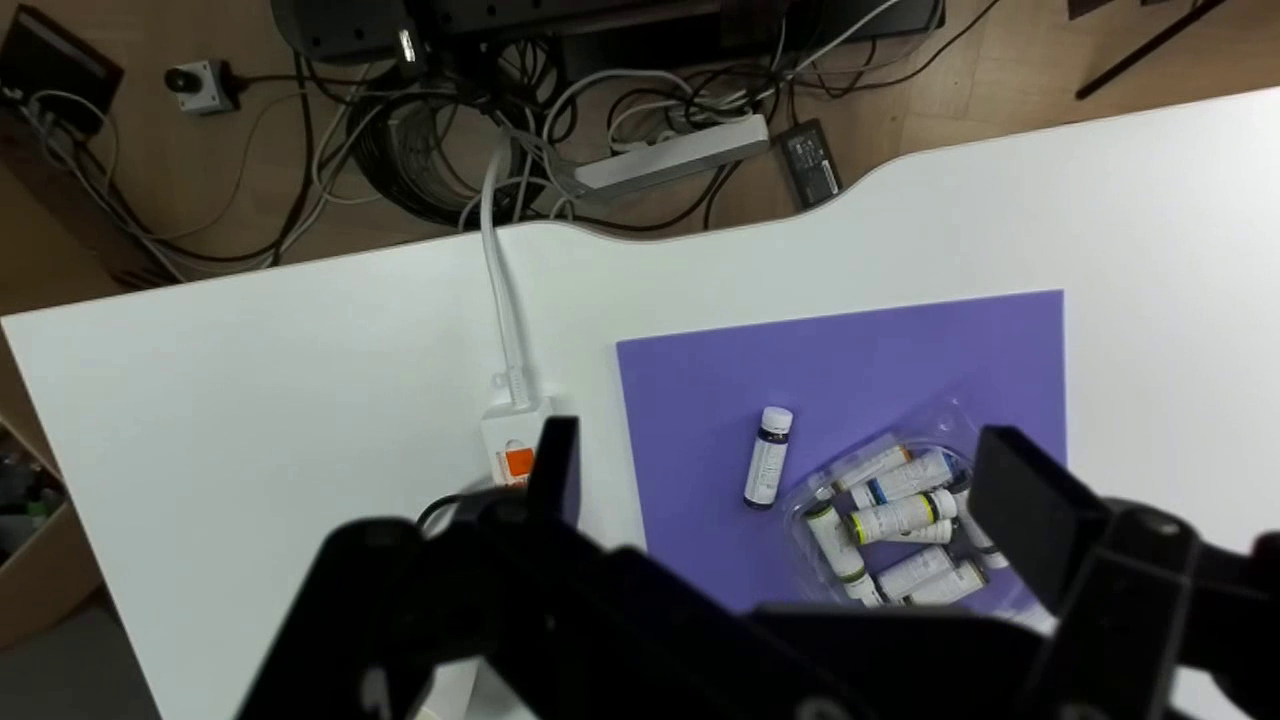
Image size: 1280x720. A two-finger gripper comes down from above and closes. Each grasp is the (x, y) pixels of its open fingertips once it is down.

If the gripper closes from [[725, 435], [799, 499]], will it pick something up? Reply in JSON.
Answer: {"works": true}

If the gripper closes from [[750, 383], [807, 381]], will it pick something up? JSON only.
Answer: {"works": false, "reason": "misses"}

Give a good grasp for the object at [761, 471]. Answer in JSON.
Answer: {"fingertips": [[738, 451], [794, 460]]}

